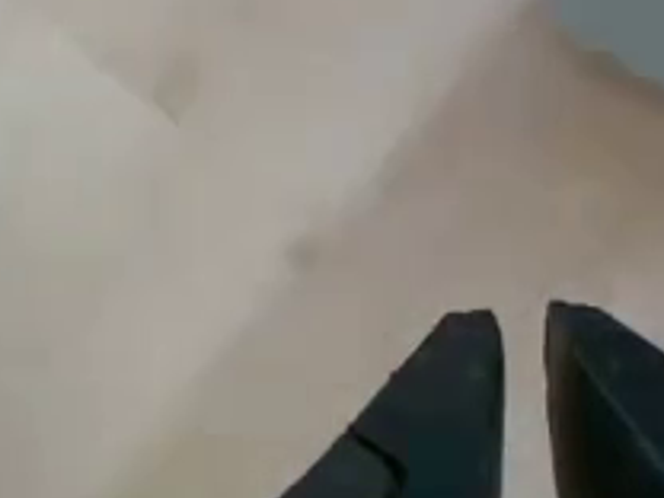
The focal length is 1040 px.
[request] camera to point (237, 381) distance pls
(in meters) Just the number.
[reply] 0.196
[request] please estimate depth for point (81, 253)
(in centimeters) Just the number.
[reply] 21.8
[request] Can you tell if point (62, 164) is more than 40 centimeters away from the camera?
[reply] no
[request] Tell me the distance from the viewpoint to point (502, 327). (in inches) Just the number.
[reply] 7.2
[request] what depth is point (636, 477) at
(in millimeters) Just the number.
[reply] 76
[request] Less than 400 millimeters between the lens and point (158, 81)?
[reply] yes
